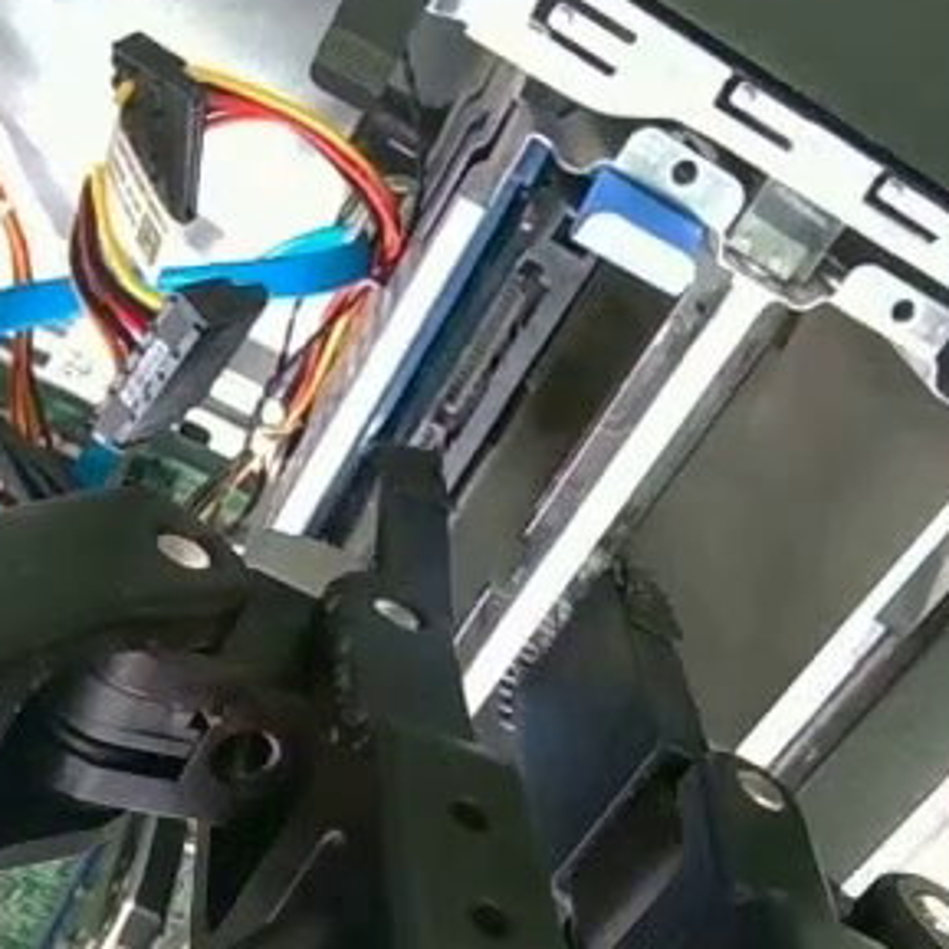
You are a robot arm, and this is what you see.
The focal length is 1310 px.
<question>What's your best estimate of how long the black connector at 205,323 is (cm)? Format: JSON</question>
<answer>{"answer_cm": 2.4}</answer>
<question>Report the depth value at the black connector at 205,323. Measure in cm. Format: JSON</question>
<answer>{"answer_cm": 15.3}</answer>
